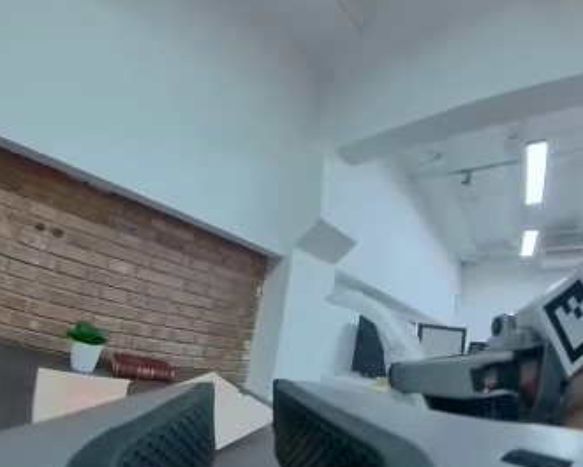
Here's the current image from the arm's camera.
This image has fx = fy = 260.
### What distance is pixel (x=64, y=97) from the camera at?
about 729 millimeters

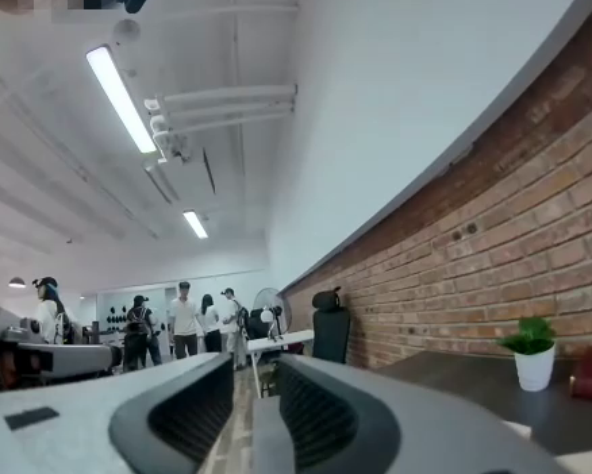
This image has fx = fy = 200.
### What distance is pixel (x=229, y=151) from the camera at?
about 2602 millimeters

